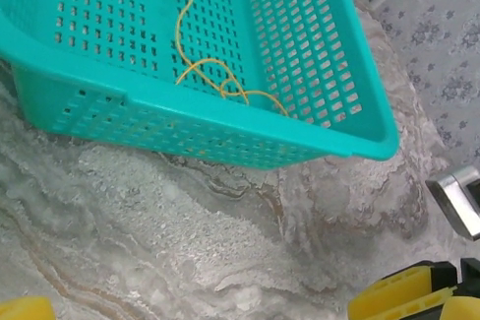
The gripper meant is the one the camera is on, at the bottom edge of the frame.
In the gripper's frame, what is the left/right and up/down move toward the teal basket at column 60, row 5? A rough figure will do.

137 millimetres to the left / 62 millimetres up

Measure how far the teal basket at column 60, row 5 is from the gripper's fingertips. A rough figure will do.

282 millimetres

